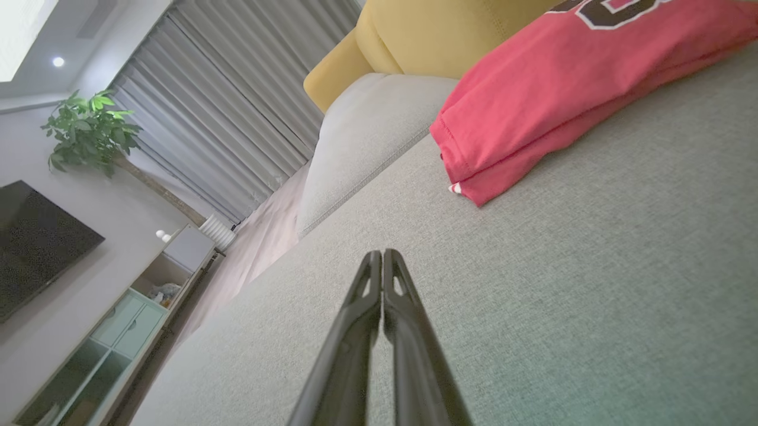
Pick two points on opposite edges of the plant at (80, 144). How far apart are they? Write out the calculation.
Actual size: about 69.4 cm
Opposite edges: (58, 169), (113, 109)
Apparent size = sqrt((113 - 58)^2 + (169 - 109)^2) = 81 px
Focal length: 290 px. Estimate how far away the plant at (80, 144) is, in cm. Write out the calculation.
Distance = focal length * actual size / apparent size = 290 * 69.4 / 81 = 248.5 cm
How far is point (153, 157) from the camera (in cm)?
334.9
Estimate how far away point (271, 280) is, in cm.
44.3
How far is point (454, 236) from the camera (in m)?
0.228
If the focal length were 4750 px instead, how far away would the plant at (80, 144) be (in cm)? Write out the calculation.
Distance = focal length * actual size / apparent size = 4750 * 69.4 / 81 = 4069.8 cm
